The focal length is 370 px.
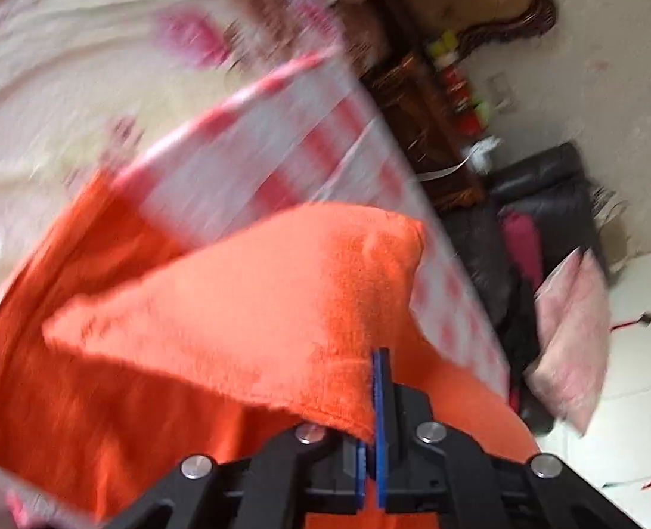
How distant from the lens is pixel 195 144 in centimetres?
25.4

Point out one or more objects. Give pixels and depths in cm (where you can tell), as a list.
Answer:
- checked tablecloth (317, 152): 37.9 cm
- dark wooden stand (422, 139): 105.6 cm
- black armchair (542, 200): 117.7 cm
- pink pillow (573, 342): 97.0 cm
- flowered cover (47, 76)
- orange pants (256, 318)

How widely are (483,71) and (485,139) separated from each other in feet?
1.040

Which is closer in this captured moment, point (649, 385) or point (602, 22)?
point (602, 22)

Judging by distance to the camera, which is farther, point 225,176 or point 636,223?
point 636,223

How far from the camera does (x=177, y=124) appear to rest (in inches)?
15.25

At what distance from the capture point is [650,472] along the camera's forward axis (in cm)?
74.3

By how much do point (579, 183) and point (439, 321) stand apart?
3.566 feet

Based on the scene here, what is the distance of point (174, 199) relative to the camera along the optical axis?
232 mm

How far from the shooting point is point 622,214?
1.175 metres

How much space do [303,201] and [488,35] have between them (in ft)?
3.967

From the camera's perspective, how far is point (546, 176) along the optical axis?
3.849 ft

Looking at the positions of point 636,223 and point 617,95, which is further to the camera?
point 636,223

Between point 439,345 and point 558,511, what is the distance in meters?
0.475

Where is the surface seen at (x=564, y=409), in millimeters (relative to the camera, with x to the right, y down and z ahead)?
(838, 526, 1033)

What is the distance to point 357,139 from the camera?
461mm

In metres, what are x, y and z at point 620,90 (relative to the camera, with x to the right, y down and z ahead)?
(1.160, -0.725, 0.998)

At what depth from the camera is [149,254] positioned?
0.204 meters
